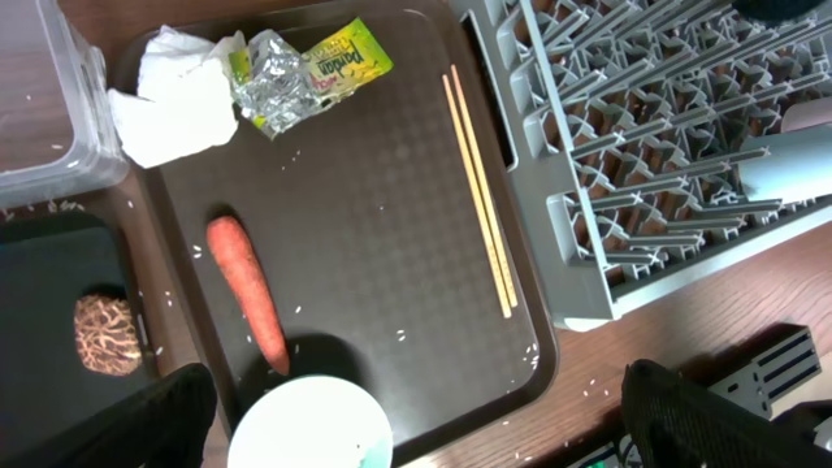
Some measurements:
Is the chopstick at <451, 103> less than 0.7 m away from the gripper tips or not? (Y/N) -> Y.
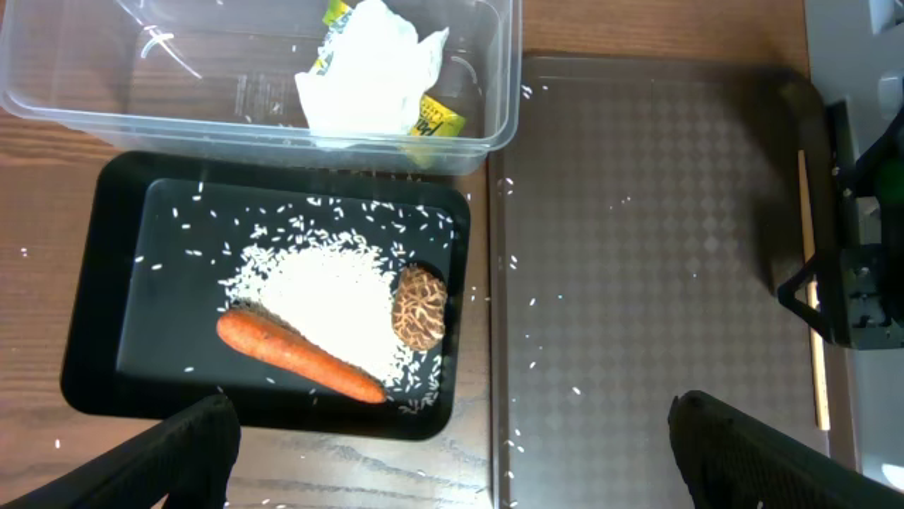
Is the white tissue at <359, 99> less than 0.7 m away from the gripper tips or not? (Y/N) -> Y.
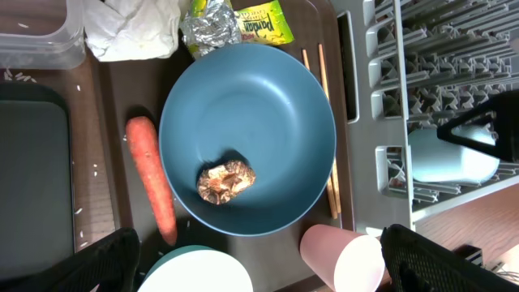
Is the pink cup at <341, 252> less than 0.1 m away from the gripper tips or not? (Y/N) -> N.
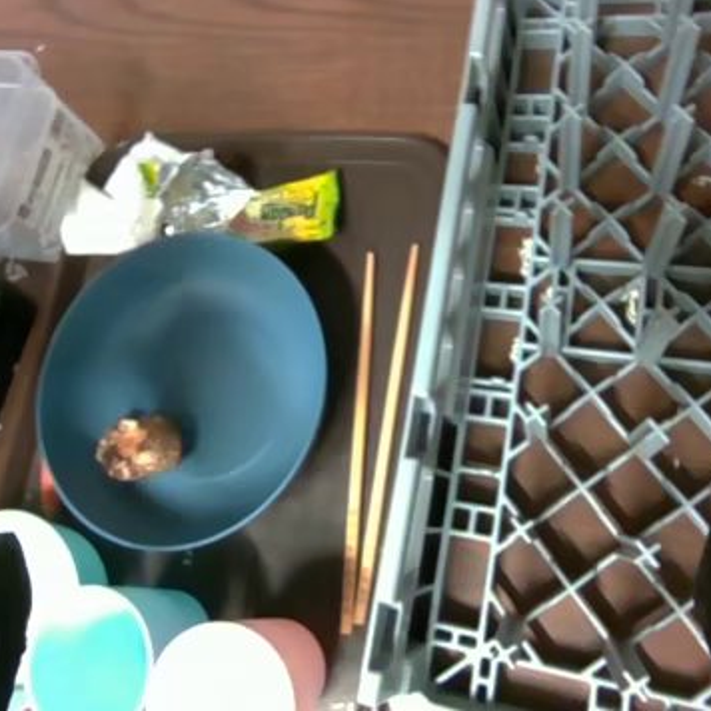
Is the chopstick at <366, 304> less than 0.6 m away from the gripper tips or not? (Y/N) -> Y.
